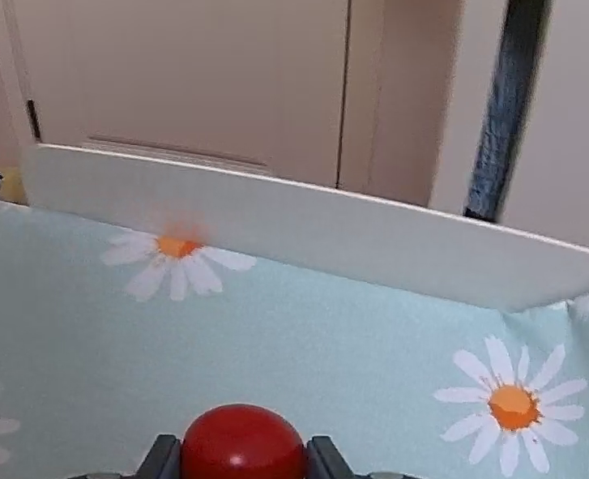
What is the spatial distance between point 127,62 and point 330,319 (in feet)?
3.769

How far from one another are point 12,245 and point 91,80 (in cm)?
114.2

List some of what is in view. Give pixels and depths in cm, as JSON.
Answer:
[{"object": "low white board", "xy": [313, 231], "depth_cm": 23.0}, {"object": "red tomato", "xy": [244, 470], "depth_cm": 12.6}]

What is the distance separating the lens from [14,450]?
17.2cm

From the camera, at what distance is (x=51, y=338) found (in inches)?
8.26

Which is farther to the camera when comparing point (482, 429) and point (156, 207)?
point (156, 207)

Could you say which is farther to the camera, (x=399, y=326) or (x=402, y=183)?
(x=402, y=183)

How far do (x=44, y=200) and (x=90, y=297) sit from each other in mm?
64

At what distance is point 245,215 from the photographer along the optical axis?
236 millimetres

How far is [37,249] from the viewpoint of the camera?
246mm

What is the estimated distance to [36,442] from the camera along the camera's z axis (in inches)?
6.92

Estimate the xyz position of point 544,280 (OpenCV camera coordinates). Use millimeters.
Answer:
(93, 13, 211)

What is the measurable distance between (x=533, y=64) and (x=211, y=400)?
19.4cm

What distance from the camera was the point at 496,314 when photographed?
0.222 meters

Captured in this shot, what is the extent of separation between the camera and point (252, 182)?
0.749ft

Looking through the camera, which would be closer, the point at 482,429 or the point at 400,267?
the point at 482,429

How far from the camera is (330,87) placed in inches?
44.94

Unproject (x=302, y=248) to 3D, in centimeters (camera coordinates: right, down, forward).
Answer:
(0.3, 0.3, 23.5)
